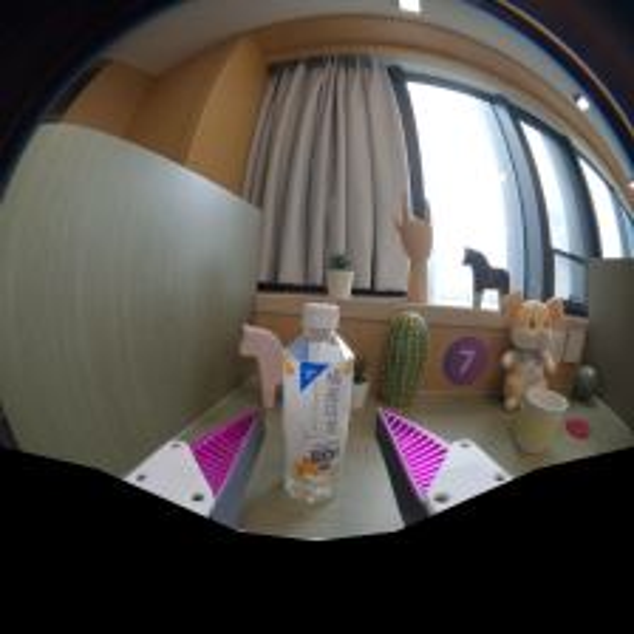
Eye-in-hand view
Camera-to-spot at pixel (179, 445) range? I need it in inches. Approx. 3.5 in
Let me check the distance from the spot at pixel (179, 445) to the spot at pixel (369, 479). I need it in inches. Approx. 10.1 in
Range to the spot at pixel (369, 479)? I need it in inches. Approx. 10.1 in
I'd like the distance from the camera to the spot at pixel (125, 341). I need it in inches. Approx. 8.6 in
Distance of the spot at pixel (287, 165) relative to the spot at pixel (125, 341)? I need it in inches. Approx. 32.3 in
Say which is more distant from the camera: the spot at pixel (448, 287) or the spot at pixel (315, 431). The spot at pixel (448, 287)
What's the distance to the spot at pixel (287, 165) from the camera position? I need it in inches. Approx. 30.9 in
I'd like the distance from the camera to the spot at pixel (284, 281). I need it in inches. Approx. 30.2 in
